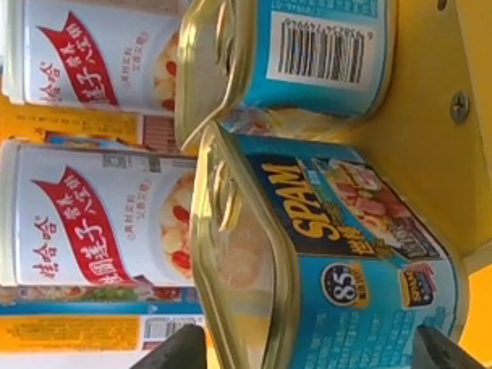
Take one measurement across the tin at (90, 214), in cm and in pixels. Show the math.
True size ≈ 6.0 cm
Edge pixels: (89, 286), (92, 151)
Apparent size = √((92 − 89)² + (286 − 151)²) = 135 px
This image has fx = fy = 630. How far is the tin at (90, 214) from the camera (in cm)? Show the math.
Depth = focal length × true size ÷ apparent size = 630 × 6.0 ÷ 135 = 28.0 cm
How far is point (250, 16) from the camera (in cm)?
17.1
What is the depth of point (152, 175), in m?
0.283
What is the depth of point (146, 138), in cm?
39.8
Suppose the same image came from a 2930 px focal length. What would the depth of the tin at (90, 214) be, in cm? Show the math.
Depth = focal length × true size ÷ apparent size = 2930 × 6.0 ÷ 135 = 130.2 cm
